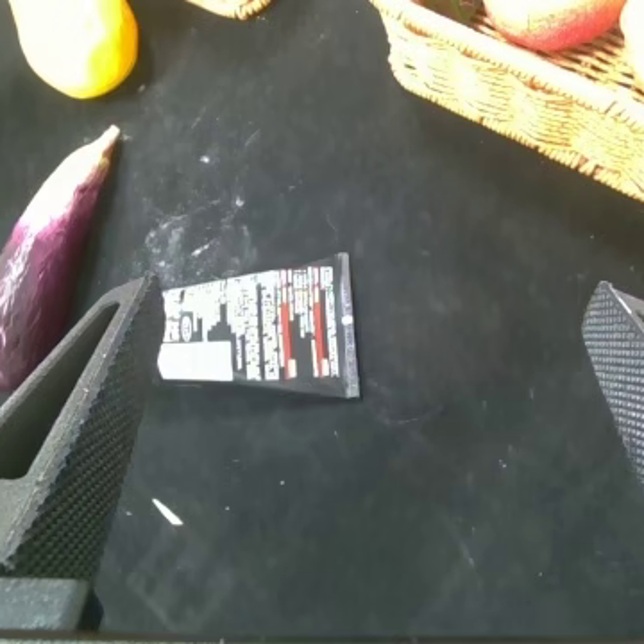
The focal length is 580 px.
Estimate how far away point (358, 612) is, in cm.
27.8
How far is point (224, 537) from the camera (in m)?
0.30
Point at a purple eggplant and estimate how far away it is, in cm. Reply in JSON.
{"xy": [25, 301], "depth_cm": 33.0}
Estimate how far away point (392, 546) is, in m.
0.28
